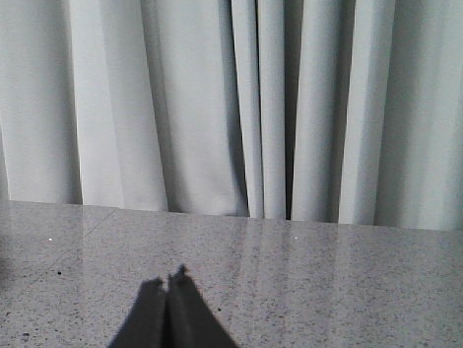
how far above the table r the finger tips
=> Approx. 5.8 in.
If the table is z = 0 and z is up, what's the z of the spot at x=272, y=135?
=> Approx. 4.4 in.
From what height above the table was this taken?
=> Approx. 8.2 in.
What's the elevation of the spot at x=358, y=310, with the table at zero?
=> Approx. 0.0 in.
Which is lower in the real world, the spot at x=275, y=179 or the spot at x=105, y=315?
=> The spot at x=105, y=315.
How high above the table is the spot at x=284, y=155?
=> Approx. 3.3 in.
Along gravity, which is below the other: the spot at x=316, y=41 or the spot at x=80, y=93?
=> The spot at x=80, y=93.
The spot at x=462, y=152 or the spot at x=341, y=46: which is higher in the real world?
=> The spot at x=341, y=46.
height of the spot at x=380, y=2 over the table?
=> Approx. 10.9 in.
